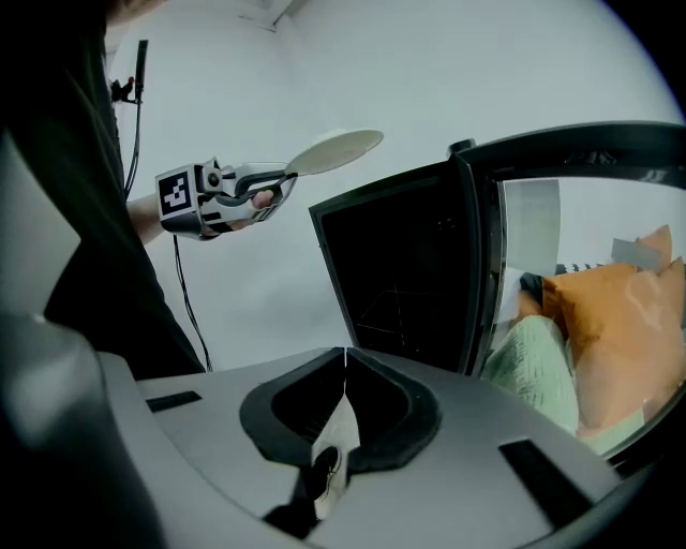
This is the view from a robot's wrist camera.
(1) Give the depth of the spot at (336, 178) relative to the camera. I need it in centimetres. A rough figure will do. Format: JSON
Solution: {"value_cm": 84}
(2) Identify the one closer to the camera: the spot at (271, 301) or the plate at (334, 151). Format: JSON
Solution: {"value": "plate at (334, 151)"}
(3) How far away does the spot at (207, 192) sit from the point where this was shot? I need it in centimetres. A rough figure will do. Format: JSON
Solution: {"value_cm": 14}
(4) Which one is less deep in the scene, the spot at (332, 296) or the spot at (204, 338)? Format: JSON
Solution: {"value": "spot at (204, 338)"}
